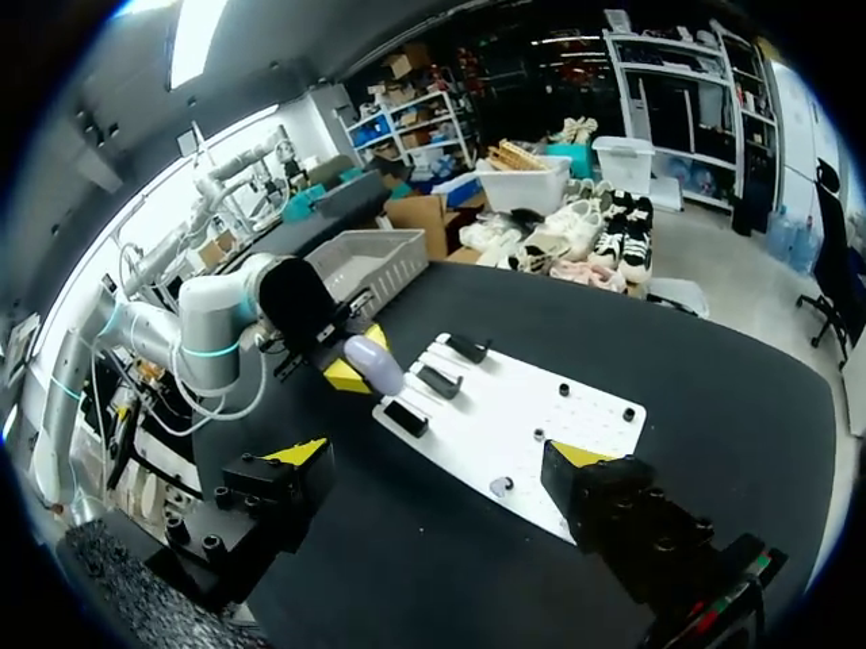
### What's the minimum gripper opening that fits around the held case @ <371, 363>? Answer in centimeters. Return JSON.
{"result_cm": 2.6}

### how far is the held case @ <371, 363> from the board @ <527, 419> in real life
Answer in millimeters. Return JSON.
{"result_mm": 182}

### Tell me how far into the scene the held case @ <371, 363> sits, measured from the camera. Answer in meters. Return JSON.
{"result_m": 0.200}

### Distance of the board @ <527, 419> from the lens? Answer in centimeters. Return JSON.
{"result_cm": 28.9}

